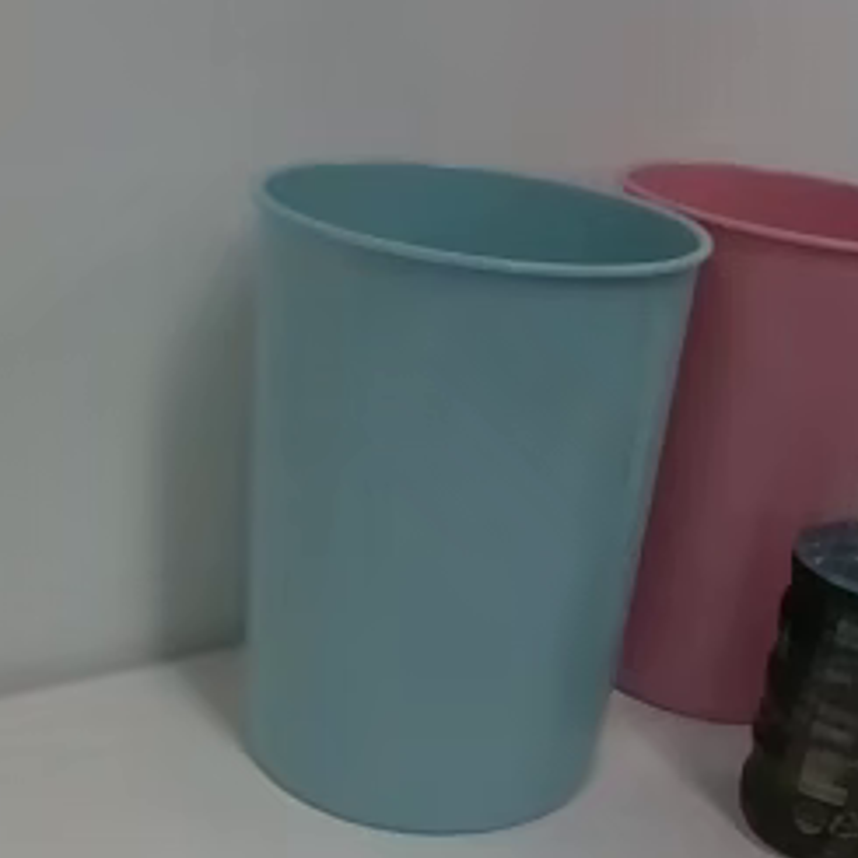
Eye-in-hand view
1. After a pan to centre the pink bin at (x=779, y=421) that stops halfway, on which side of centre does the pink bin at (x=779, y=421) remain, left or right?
right
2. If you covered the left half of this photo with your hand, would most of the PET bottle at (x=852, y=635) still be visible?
yes
